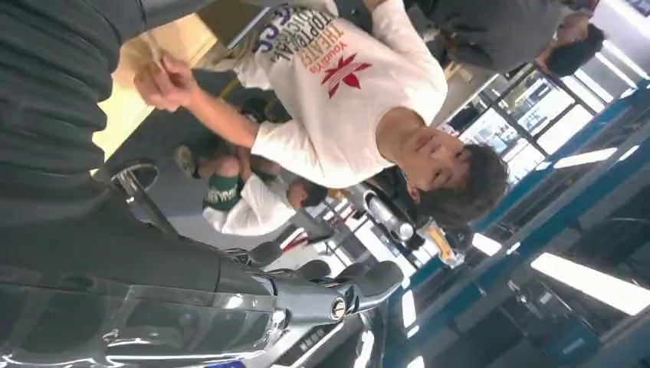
When the surface at (366, 91) and the surface at (139, 100) are compared by camera distance, the farther is the surface at (366, 91).
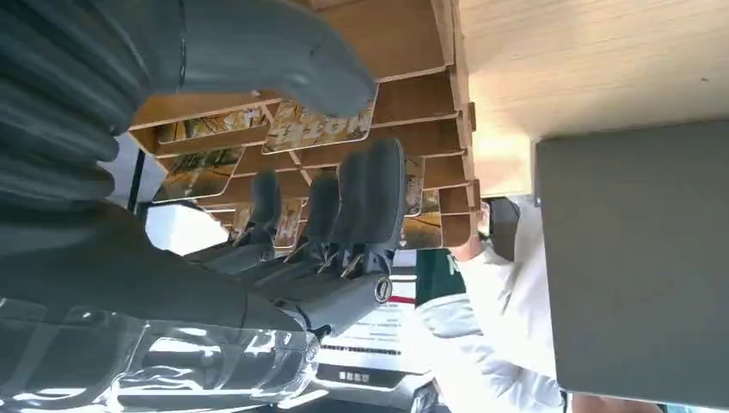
When the surface at (252, 137) and the surface at (292, 126) are compared by camera distance, the farther is the surface at (252, 137).
